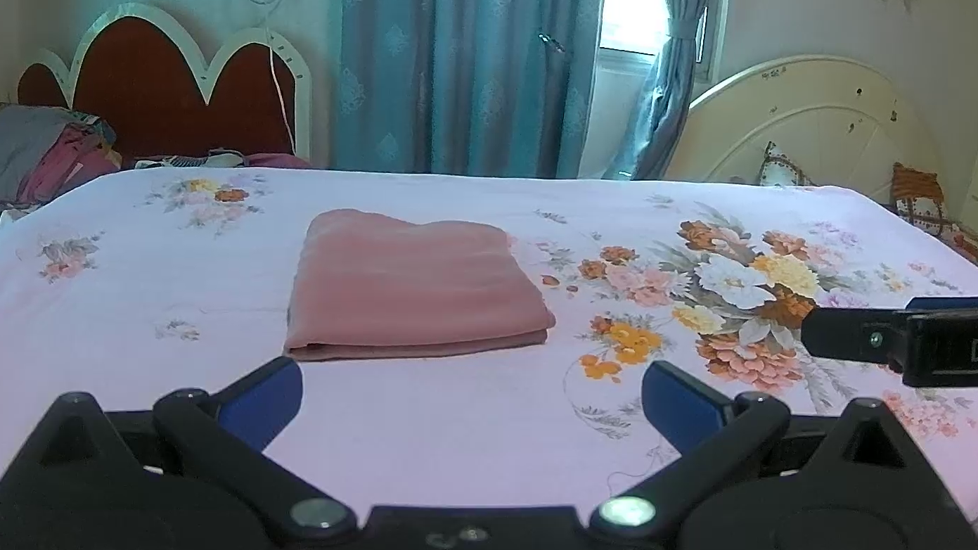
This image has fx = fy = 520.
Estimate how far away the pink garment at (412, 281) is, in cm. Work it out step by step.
True size ≈ 23.1 cm
Opposite edges: (292, 285), (530, 279)
Size in the image = sqrt((530 - 292)^2 + (285 - 279)^2) = 238 px
Depth = focal length * true size / size in the image = 520 * 23.1 / 238 = 50.5 cm
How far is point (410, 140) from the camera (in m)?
1.693
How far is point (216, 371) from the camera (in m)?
0.390
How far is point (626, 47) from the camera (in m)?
1.678
